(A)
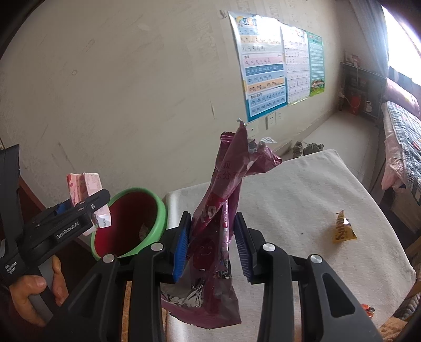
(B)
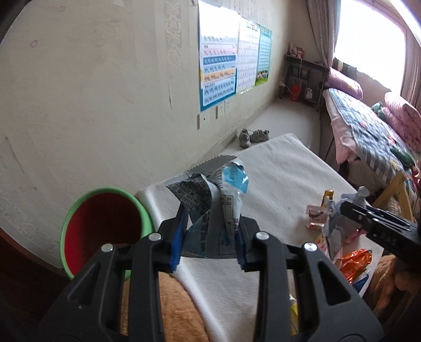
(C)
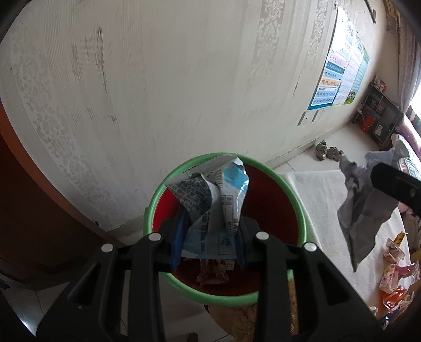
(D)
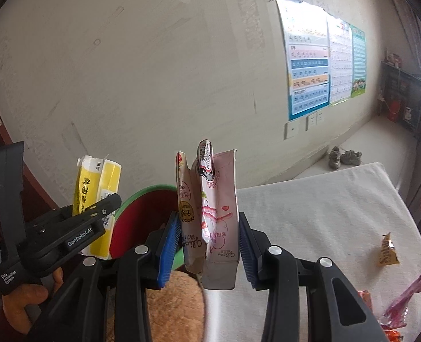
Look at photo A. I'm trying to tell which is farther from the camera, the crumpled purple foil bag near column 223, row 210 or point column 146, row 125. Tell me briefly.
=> Farther: point column 146, row 125
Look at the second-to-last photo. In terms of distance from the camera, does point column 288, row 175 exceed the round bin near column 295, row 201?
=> Yes.
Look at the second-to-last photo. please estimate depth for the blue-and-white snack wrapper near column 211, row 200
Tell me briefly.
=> Maybe 9.9 cm.
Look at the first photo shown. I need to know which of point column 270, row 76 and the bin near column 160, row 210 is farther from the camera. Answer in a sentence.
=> Point column 270, row 76 is the more distant one.
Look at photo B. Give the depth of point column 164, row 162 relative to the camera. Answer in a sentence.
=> Point column 164, row 162 sits about 73.8 cm away.
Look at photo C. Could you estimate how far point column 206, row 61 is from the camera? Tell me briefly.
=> Around 28.4 cm.
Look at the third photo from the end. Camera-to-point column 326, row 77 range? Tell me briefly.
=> Around 159.2 cm.
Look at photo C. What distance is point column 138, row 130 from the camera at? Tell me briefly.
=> 32.4 cm from the camera.
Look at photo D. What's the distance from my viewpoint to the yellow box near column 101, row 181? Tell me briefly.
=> Maybe 17.4 cm.
